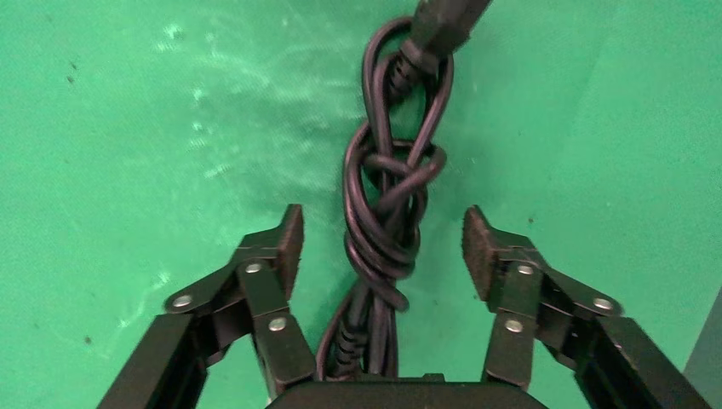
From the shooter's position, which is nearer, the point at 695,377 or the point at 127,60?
the point at 127,60

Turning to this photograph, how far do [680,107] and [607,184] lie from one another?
0.061 meters

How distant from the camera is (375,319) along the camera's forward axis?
0.689 ft

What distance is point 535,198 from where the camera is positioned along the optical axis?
22.9cm

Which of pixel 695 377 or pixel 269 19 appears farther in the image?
pixel 695 377

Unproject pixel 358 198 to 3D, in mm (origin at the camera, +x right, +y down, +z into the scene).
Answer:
(-2, -5, 190)

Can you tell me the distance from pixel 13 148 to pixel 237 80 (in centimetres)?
13.2

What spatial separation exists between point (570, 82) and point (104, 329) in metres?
0.322

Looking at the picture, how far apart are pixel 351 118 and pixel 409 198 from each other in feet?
0.190

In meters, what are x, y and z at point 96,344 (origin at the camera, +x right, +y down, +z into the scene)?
(-0.169, 0.086, 0.233)

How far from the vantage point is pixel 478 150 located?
22.1cm

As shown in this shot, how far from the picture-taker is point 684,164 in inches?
9.08

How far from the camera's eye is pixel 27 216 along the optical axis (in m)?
0.214

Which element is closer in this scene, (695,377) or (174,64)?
(174,64)

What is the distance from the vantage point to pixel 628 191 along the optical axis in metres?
0.232

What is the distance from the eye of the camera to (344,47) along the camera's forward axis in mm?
204

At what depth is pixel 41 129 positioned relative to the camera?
0.204 m

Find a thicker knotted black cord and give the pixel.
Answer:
[386, 229]
